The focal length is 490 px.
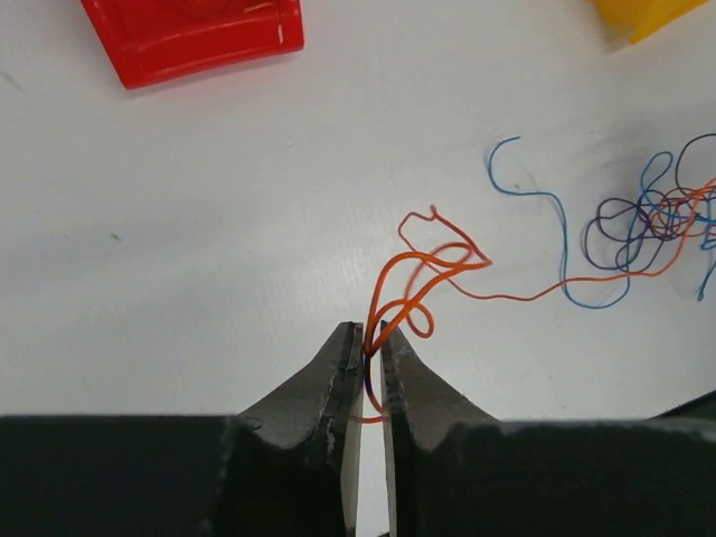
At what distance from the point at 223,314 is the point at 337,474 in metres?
0.30

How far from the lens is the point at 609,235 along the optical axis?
1.356 ft

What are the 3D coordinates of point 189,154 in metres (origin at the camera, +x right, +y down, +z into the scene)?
(-0.121, -0.081, 0.349)

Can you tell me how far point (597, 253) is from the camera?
41.1 cm

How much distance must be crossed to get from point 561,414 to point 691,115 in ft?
0.97

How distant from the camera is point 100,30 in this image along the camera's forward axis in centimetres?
28.4

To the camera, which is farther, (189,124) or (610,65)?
(610,65)

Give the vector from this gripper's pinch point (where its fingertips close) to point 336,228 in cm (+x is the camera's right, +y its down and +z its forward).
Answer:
(-2.0, -5.0, 22.0)

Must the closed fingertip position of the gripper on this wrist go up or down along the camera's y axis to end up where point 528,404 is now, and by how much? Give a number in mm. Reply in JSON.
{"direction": "down", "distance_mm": 96}

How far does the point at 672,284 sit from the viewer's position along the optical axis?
1.402ft

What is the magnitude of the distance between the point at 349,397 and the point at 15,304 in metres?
0.33

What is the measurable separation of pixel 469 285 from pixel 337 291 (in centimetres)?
10.8

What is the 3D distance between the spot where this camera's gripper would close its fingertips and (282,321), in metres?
0.22

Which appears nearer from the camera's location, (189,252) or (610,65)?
(189,252)

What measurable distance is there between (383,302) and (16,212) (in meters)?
0.26

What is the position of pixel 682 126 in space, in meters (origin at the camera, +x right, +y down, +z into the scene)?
(0.296, -0.129, 0.426)

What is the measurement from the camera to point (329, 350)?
114 millimetres

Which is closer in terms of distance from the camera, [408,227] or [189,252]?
[189,252]

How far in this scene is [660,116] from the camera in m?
0.42

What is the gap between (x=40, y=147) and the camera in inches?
13.04

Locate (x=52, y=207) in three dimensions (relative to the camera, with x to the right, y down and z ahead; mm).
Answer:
(-209, -41, 334)

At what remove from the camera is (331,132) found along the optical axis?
0.37 meters

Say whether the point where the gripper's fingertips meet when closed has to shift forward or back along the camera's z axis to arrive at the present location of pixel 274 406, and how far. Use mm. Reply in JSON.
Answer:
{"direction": "back", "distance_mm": 66}

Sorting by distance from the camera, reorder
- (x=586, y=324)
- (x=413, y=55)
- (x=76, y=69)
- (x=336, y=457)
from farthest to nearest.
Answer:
(x=586, y=324) → (x=413, y=55) → (x=76, y=69) → (x=336, y=457)

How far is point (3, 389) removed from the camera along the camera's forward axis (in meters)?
0.33

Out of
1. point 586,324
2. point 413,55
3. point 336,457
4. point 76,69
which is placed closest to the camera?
point 336,457

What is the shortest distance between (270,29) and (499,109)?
19.0cm
